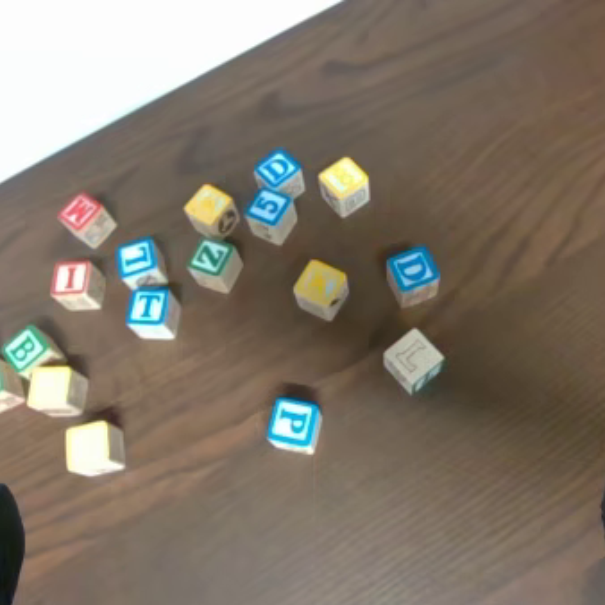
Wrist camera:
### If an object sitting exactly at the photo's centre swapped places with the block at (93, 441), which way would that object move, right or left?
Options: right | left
left

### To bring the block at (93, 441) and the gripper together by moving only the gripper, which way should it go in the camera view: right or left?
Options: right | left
left

